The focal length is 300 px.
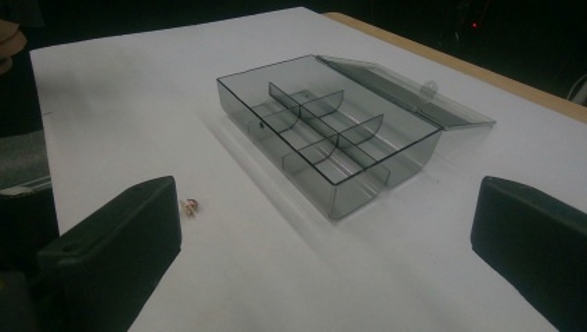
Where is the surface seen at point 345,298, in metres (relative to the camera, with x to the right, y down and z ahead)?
(0.032, 0.082, 0.186)

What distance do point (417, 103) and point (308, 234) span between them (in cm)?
23.8

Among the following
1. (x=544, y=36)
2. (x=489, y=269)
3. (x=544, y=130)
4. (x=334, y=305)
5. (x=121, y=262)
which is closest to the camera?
(x=121, y=262)

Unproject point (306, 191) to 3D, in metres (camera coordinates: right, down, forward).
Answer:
(0.011, 0.021, 0.240)

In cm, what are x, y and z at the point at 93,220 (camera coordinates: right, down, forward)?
(-4.2, 1.2, 6.4)

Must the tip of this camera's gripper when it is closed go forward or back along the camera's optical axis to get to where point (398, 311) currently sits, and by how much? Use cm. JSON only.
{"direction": "forward", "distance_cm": 6.9}

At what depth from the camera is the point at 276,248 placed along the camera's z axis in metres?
0.211

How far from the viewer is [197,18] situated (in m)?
0.611

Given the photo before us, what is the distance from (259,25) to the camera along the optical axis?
1.887 feet

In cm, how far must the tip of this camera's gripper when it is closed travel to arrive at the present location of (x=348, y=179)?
9.1

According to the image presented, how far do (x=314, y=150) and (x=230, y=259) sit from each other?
0.436ft

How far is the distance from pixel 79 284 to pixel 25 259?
251mm

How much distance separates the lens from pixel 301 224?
0.227m

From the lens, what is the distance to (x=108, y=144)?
29.0 cm

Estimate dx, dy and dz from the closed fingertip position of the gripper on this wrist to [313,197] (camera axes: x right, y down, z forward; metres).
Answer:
(0.007, 0.018, 0.119)

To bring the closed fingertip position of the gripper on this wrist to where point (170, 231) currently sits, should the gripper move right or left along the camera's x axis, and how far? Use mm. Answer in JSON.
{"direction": "left", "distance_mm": 42}

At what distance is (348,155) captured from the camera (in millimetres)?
273

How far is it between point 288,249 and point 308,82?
9.21 inches

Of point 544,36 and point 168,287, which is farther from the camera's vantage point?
point 544,36

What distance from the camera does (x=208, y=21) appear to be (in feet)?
2.066

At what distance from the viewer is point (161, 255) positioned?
0.078 m

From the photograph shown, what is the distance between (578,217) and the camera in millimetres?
65

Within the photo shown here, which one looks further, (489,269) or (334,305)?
(489,269)

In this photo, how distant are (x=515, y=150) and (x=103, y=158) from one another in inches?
15.93

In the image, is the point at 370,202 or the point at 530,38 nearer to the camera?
the point at 370,202

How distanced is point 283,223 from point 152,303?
0.099 m

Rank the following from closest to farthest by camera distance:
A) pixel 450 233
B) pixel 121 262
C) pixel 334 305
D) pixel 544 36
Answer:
pixel 121 262 < pixel 334 305 < pixel 450 233 < pixel 544 36
